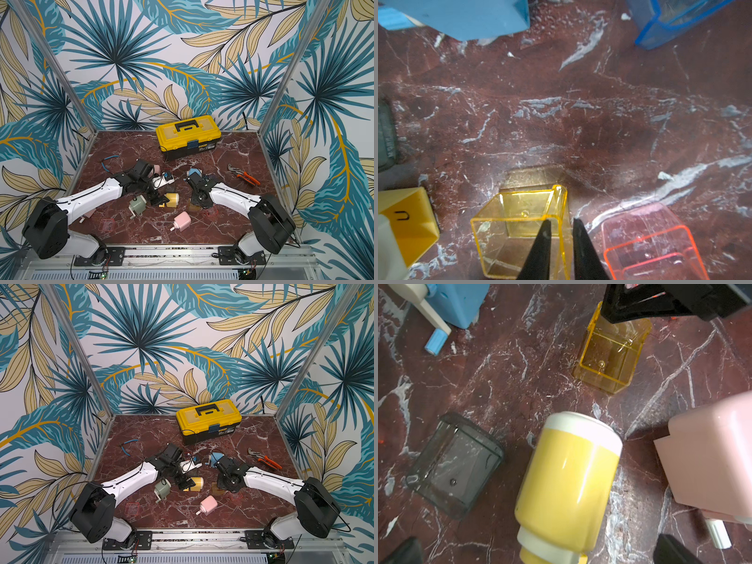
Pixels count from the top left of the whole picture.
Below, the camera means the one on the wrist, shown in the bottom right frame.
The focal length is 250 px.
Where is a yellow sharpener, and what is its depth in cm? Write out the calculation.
Pixel: (568, 487)
Edges: (519, 491), (603, 516)
Span in the image = sqrt((603 - 519)**2 + (516 - 491)**2) = 88 px
Physical span ~ 4.6 cm
Depth = focal length * physical span / span in the image = 250 * 4.6 / 88 = 13.1 cm
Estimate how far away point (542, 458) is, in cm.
13.7
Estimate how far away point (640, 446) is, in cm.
21.9
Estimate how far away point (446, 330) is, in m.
0.207
